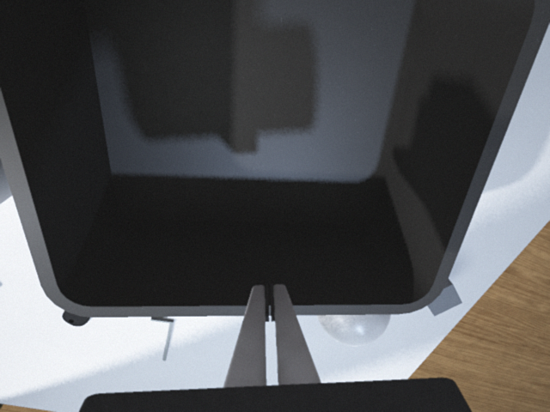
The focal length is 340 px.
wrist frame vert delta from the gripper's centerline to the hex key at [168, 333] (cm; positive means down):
12
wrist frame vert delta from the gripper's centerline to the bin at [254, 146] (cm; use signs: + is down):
-4
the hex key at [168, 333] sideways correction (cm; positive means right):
-9
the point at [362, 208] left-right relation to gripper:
right
